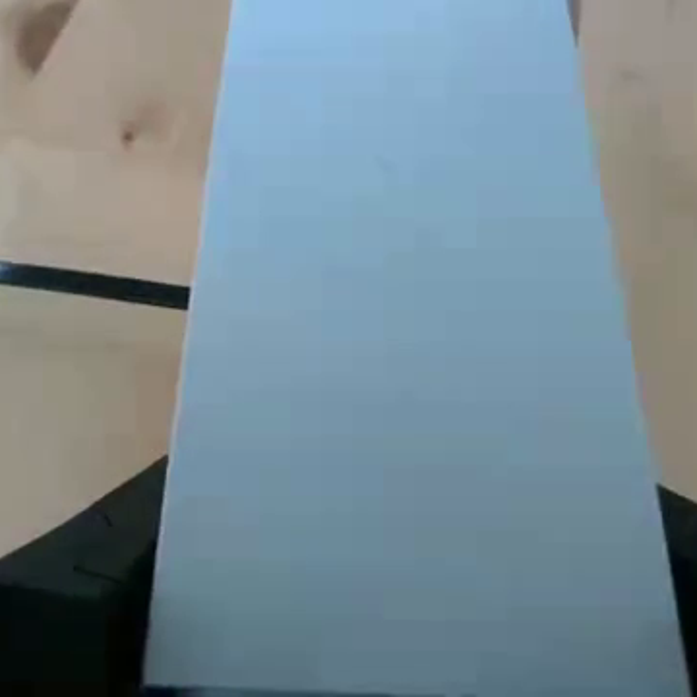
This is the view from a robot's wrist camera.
The separation between the fingertips and the plain white cover @ (413, 548) measures 4.2 centimetres.
